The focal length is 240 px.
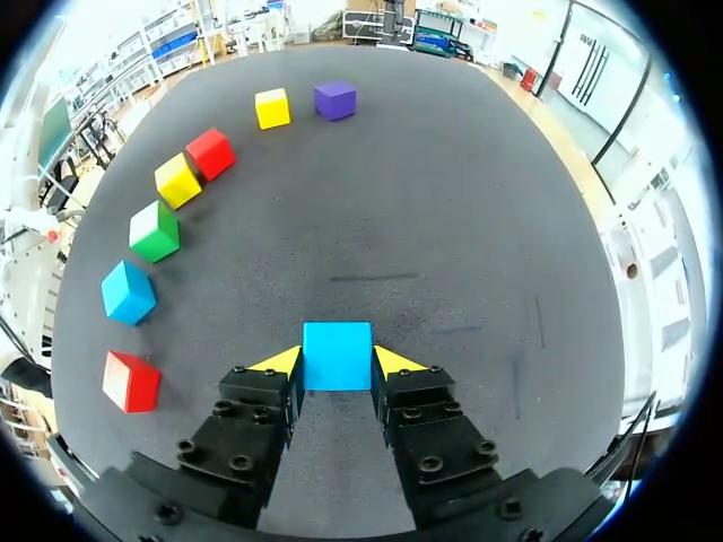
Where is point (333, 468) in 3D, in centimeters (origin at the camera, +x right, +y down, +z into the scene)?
(-0.7, 11.2, 9.4)

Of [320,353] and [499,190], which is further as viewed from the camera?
[499,190]

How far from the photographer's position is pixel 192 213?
15.9cm

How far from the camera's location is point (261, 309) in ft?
0.43

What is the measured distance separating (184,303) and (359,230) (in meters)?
0.13

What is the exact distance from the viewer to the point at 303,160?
0.18 m

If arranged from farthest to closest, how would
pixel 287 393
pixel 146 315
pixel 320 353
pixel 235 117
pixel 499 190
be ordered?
1. pixel 235 117
2. pixel 499 190
3. pixel 146 315
4. pixel 320 353
5. pixel 287 393

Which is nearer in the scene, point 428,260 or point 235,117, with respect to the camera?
point 428,260

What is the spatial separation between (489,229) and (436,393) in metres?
0.14

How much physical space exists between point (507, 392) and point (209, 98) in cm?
46.6

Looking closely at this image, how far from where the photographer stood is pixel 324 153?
0.18m

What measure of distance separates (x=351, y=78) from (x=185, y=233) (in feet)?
0.92

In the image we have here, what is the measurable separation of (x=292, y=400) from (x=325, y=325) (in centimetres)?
3.8

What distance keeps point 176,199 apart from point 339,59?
346 millimetres

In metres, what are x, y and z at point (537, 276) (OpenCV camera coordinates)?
(0.146, 0.010, 0.141)

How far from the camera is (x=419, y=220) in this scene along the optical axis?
157 mm

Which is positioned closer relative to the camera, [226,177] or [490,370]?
[490,370]

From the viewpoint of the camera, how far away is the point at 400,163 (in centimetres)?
18.0

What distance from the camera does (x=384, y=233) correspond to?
0.15 m

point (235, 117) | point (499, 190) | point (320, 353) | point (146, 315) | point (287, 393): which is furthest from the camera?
point (235, 117)

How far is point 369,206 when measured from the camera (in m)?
0.16

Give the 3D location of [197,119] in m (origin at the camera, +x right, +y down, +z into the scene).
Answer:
(-0.194, -0.188, 0.222)

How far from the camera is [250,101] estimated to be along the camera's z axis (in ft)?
0.76
